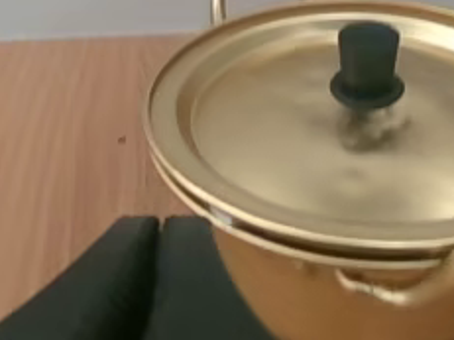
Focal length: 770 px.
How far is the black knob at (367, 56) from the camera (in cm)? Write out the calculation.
True size ≈ 3.2 cm
Endpoints: (367, 22), (367, 109)
Size in pixels = 109 - 22 = 87 px
Depth = focal length * true size / size in pixels = 770 * 3.2 / 87 = 28.3 cm
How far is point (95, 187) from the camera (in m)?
0.367
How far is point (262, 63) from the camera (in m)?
0.328
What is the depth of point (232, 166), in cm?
26.5
